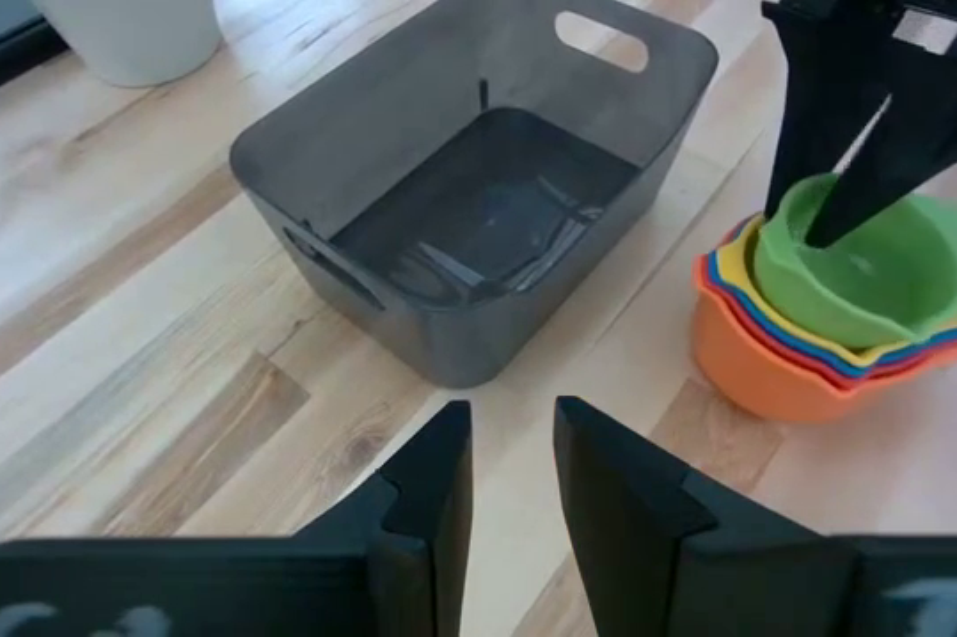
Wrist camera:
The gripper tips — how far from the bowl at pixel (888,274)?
7.6 inches
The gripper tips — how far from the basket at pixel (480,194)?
9.1 inches
